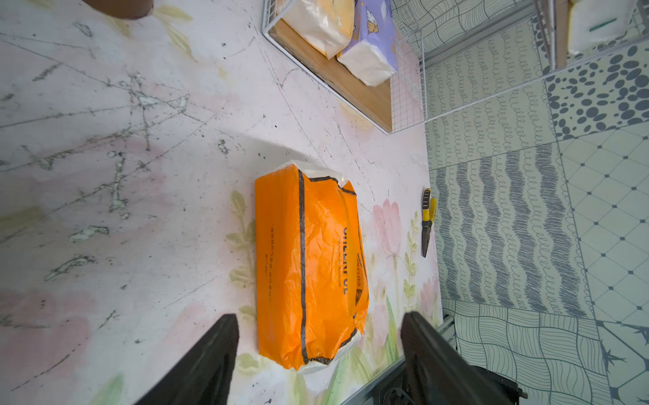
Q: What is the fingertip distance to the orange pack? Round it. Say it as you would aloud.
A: four inches
